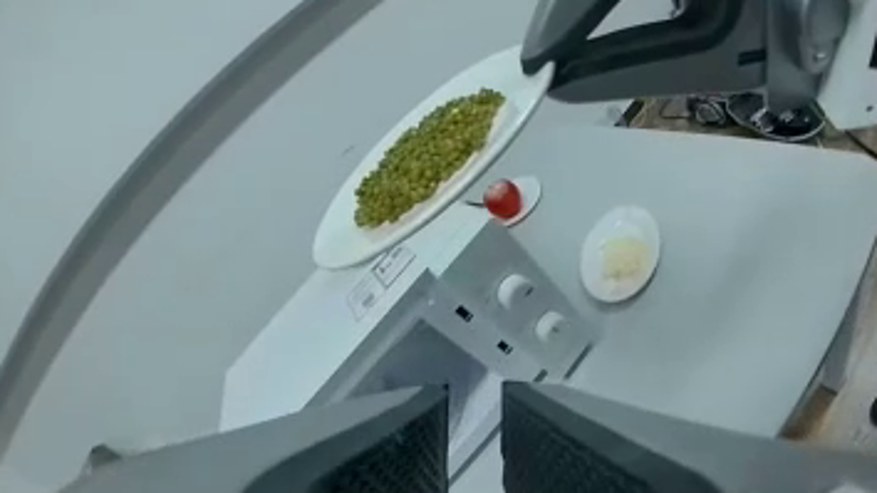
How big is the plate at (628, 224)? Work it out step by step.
Physical span ≈ 12.4 cm
Edge pixels: (580, 255), (660, 255)
Apparent span = 660 - 580 = 80 px
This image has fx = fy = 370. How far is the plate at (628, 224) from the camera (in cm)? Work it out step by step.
Depth = focal length * physical span / apparent span = 370 * 12.4 / 80 = 57.4 cm
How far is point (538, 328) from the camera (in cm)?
41.4
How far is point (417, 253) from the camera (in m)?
0.399
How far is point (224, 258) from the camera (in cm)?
124.6
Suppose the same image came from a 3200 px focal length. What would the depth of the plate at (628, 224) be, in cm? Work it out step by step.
Depth = focal length * physical span / apparent span = 3200 * 12.4 / 80 = 496.0 cm
